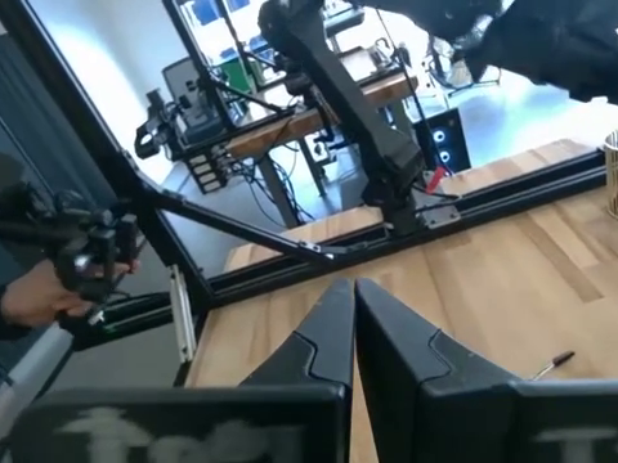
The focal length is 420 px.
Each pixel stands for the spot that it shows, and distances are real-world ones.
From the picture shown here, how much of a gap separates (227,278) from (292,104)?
3.798 ft

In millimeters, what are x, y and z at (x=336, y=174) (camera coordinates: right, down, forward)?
(201, -412, 3004)

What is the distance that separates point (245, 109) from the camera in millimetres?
2013

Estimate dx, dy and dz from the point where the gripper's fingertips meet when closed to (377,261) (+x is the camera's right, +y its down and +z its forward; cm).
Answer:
(9.6, 3.0, 55.3)

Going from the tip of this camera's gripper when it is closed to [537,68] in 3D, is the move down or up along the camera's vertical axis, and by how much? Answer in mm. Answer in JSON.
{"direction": "up", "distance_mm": 179}

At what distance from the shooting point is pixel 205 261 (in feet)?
2.434

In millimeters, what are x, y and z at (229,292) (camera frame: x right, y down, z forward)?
(-135, 105, 724)

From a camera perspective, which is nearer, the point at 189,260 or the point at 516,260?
the point at 516,260

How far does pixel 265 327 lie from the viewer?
0.632 m

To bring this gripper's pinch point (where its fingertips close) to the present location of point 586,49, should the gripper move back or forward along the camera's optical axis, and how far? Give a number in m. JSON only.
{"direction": "forward", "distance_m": 0.280}

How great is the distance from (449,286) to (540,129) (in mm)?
2462

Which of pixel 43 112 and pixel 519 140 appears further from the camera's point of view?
pixel 43 112

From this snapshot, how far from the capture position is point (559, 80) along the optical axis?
41.0 centimetres

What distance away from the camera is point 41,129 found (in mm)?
2988

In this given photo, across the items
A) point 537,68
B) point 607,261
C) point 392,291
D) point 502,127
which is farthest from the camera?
point 502,127

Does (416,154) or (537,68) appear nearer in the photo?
(537,68)

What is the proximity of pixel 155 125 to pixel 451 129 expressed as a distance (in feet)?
4.646

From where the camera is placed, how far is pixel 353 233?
72.5 cm

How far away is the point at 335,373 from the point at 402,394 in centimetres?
1.4

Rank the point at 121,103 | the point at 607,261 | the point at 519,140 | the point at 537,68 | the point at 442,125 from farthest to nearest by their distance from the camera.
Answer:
1. the point at 121,103
2. the point at 519,140
3. the point at 442,125
4. the point at 607,261
5. the point at 537,68

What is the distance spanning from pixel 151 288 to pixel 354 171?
7.489ft

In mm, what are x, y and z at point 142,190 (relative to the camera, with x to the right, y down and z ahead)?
(-243, -59, 616)

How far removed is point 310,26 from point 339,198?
2159 millimetres

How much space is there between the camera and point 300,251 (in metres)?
0.662

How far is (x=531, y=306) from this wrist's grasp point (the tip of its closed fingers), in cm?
44.2

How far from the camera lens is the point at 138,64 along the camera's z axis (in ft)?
12.564

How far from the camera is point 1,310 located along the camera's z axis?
17.43 inches
